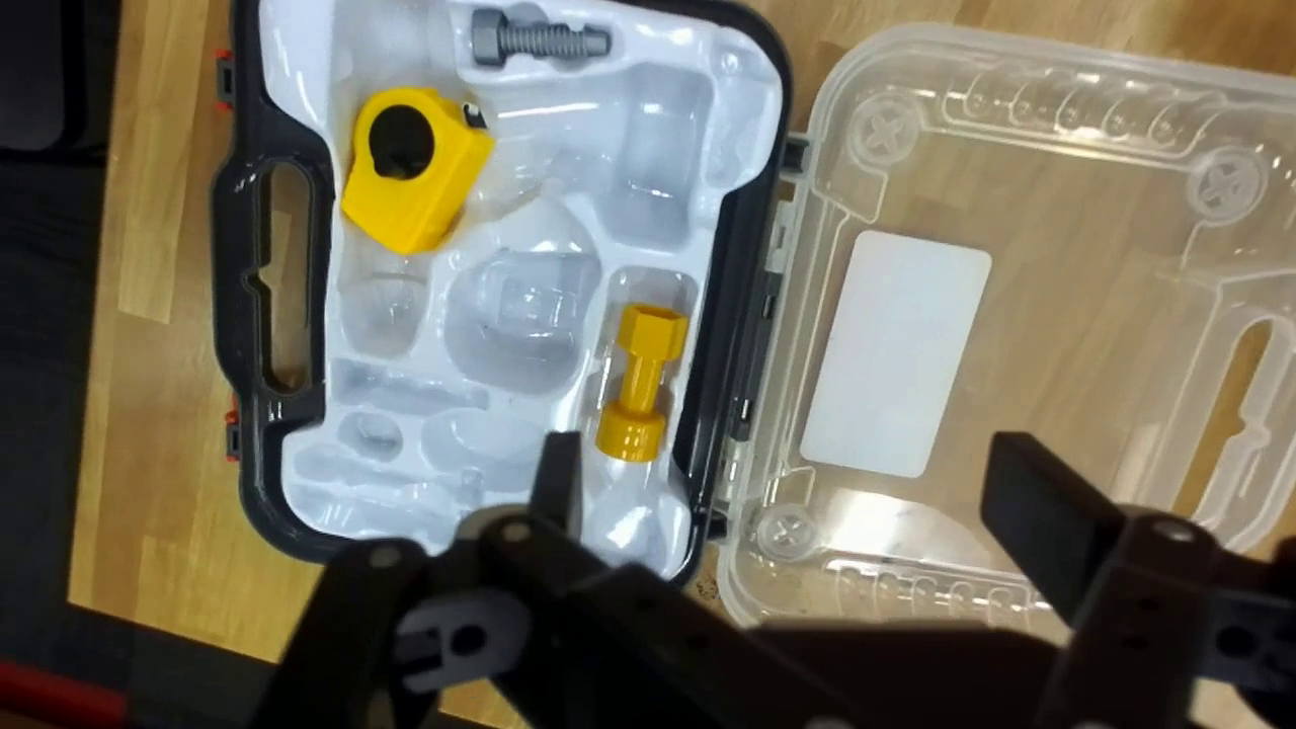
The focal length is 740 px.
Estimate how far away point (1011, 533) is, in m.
0.150
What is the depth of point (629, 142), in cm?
31.8
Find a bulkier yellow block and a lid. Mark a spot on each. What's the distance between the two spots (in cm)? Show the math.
Bulkier yellow block: pixel (420, 150), depth: about 29.9 cm
Lid: pixel (1037, 254), depth: about 34.3 cm
Difference across the image: about 27.3 cm
Depth difference = 34.3 - 29.9 = 4.4 cm
Straight-line distance = sqrt(difference across the image^2 + depth difference^2) = sqrt(27.3^2 + 4.4^2) = 27.7 cm
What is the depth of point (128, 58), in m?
0.335
